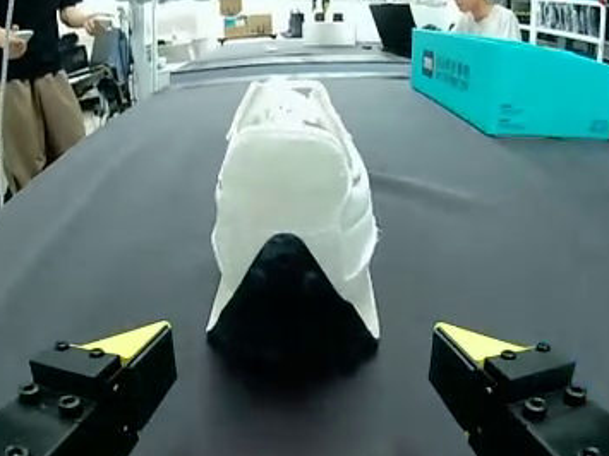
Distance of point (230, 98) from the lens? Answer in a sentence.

That's 710mm.

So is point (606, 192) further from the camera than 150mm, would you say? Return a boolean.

True

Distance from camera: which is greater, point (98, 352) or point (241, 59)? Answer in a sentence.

Point (241, 59) is deeper.

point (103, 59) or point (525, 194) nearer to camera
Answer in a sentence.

I'd say point (525, 194).

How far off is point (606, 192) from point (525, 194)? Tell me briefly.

Around 129mm.

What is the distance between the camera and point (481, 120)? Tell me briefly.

Looks like 485mm.

